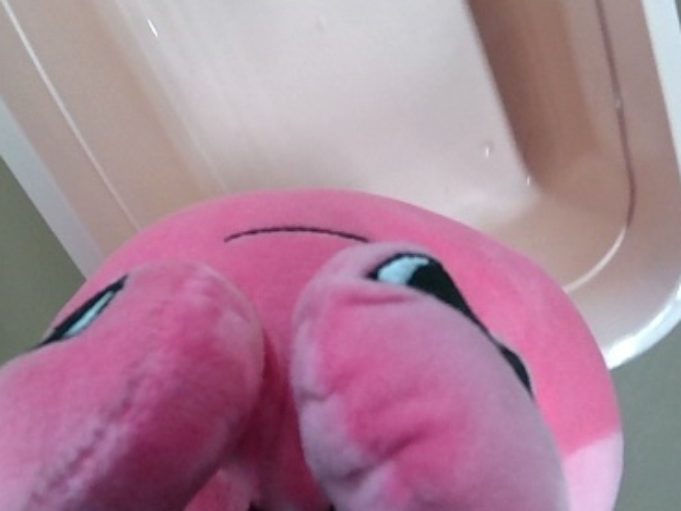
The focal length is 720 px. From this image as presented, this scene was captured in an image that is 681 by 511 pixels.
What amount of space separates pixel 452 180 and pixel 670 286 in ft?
0.496

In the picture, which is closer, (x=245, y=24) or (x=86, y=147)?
(x=86, y=147)

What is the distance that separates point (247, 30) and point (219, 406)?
0.989 ft

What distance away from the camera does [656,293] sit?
0.303 metres

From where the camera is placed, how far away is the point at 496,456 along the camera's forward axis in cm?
10.0

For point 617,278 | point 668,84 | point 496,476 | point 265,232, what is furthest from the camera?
point 617,278

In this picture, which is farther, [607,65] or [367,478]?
[607,65]

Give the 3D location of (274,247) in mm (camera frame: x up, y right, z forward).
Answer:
(2, -14, 154)

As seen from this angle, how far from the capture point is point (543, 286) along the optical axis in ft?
0.565

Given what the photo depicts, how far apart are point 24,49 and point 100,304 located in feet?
0.687

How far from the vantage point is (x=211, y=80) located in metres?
0.384

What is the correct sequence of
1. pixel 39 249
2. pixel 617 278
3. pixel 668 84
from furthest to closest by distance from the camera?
1. pixel 39 249
2. pixel 617 278
3. pixel 668 84

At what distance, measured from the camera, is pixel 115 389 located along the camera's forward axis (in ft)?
0.337

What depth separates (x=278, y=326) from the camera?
0.446 ft

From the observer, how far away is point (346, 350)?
10.8cm

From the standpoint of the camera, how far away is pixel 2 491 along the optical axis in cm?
9.4

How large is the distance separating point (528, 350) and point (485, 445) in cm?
5.9

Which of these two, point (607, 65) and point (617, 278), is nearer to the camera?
point (607, 65)

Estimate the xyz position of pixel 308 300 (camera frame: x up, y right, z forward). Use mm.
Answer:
(-7, -5, 118)

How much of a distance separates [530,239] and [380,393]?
31.3 cm

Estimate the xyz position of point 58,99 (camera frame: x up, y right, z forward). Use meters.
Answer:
(0.065, -0.118, 0.301)

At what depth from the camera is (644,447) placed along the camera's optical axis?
1.726 ft

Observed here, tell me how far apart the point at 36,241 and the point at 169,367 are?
0.343 m
